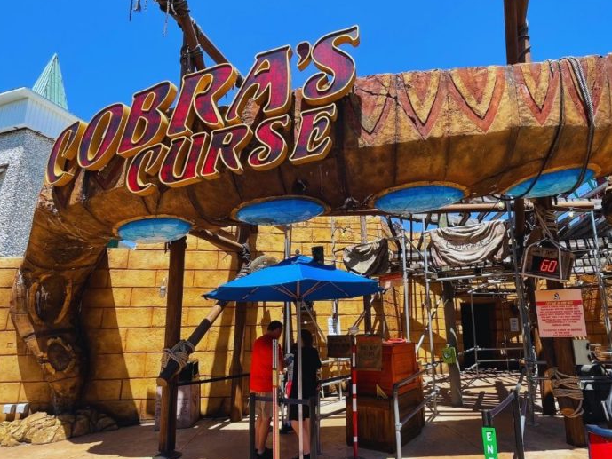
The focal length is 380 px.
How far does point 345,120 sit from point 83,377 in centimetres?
700

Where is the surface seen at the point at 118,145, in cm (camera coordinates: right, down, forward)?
(-242, -109, 535)

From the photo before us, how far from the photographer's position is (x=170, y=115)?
5313 millimetres

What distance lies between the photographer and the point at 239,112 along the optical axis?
4.78 meters

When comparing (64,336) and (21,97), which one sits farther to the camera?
(21,97)

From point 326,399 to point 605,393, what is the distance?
20.1 ft

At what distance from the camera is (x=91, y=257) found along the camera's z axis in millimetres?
7215

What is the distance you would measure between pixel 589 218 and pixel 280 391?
765cm

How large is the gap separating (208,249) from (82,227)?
9.26ft

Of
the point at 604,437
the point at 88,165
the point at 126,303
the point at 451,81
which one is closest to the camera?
the point at 604,437

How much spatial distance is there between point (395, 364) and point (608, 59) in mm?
4558

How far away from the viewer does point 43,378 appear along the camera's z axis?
24.9 ft

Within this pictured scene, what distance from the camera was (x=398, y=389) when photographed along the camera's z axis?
478 cm

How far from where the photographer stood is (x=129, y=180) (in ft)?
17.0

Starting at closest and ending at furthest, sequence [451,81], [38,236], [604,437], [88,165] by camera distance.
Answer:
1. [604,437]
2. [451,81]
3. [88,165]
4. [38,236]

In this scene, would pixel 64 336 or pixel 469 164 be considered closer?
pixel 469 164

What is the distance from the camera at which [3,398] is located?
7.55m

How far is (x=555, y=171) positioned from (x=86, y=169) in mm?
6110

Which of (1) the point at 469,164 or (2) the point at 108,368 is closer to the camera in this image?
(1) the point at 469,164

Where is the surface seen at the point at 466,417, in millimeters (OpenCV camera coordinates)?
(2930, 3417, 6401)

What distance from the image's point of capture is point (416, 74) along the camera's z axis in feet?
14.8

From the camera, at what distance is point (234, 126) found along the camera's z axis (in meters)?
4.73

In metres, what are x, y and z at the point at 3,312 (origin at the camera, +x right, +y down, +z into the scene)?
(-5.74, 1.63, 7.86)
